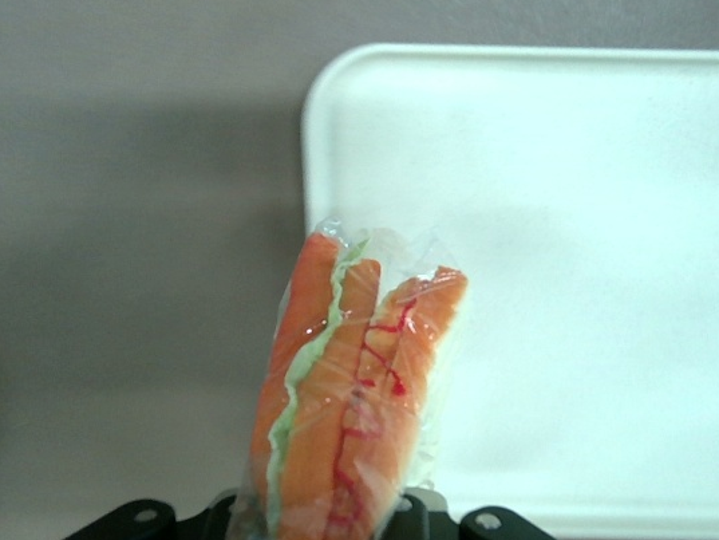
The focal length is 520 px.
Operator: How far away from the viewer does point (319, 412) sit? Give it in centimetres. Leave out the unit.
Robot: 11.1
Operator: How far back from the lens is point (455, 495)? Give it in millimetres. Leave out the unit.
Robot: 305
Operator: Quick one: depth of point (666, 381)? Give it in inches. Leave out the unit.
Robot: 10.6
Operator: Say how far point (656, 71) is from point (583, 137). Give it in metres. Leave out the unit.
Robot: 0.039
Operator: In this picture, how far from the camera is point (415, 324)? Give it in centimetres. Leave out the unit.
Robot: 12.9
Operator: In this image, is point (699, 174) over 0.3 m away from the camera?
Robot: Nope
